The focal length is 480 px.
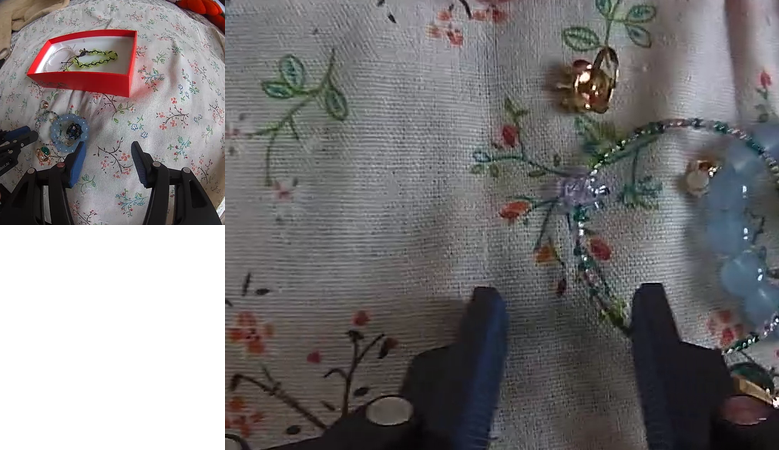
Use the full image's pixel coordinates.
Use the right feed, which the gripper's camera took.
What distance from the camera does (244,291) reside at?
4.78 inches

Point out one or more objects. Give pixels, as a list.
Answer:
- ring (589, 86)

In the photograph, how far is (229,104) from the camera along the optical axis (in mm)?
124

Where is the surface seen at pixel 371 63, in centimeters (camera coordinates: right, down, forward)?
(-3.2, -3.8, 13.2)

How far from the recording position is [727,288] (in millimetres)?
139

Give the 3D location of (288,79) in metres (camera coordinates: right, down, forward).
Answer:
(-0.052, -0.033, 0.128)

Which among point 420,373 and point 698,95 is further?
point 698,95

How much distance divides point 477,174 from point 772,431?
8.8 centimetres

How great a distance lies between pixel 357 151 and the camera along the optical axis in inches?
5.11

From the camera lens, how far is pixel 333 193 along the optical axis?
128 millimetres

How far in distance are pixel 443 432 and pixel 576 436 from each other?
0.057 meters

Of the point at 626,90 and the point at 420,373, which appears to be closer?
the point at 420,373

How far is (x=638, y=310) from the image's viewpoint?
110 mm

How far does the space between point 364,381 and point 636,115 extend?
0.093 m

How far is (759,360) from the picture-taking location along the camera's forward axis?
5.36 inches

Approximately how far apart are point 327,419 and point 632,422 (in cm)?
7.1

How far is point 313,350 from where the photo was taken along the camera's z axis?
12.3cm
